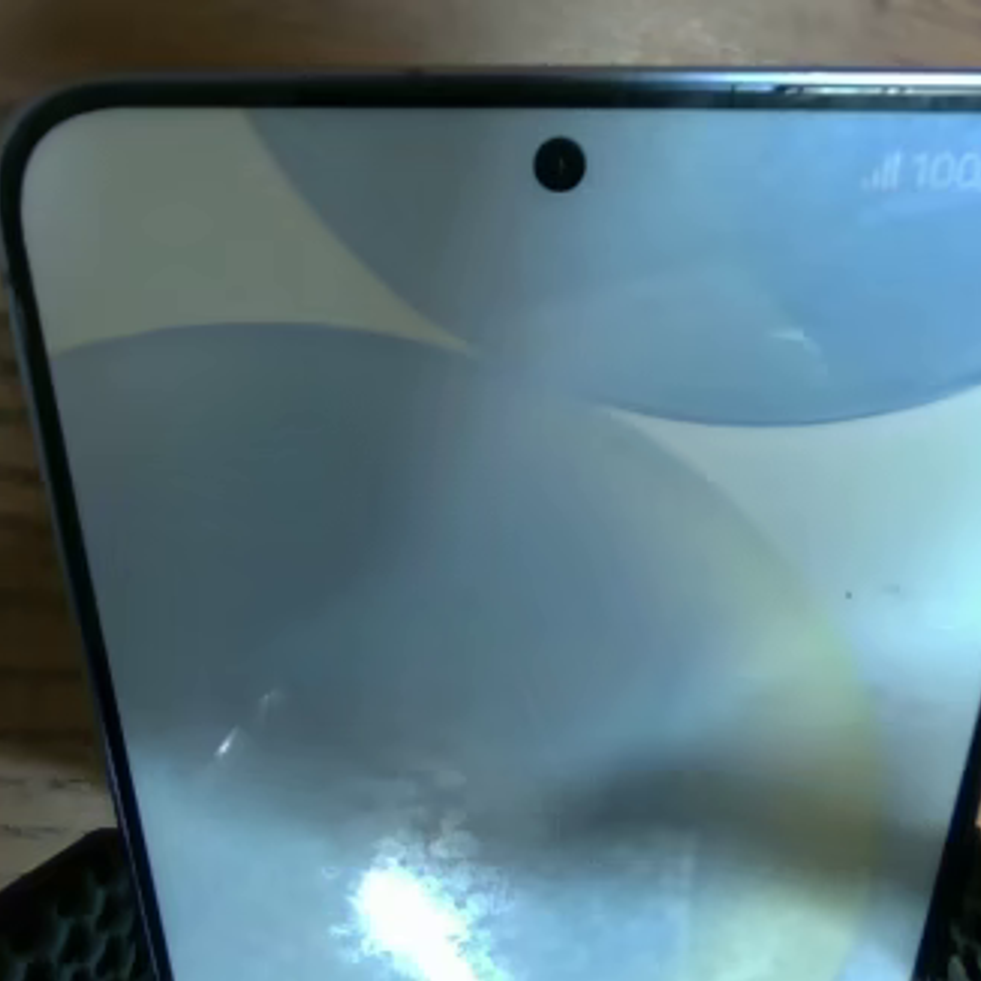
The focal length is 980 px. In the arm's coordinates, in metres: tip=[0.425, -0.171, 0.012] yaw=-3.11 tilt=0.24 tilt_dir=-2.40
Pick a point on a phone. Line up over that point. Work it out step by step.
Phone: pixel (546, 543)
Going straight down, the gripper lands at: (507, 889)
Gap right in the image ≈ 0.000 m
Gap up in the image ≈ 0.039 m
Image right, in the arm's axes = (cos(yaw), sin(yaw)) = (cos(-3.11), sin(-3.11)) = (-1.000, -0.032)
Image up, in the arm's axes = (-sin(yaw), cos(yaw)) = (0.032, -1.000)
Move = gap right * image right + gap up * image up = 0.000 * (-1.000, -0.032) + 0.039 * (0.032, -1.000) = (0.001, -0.039) m
Target = tip + move = (0.425, -0.171) + (0.001, -0.039) = (0.426, -0.210) m
Distance to move = sqrt(0.001^2 + (-0.039)^2) = 0.039 m
Lined up already (within 0.02 m)? 0.039 >= 0.02, so no
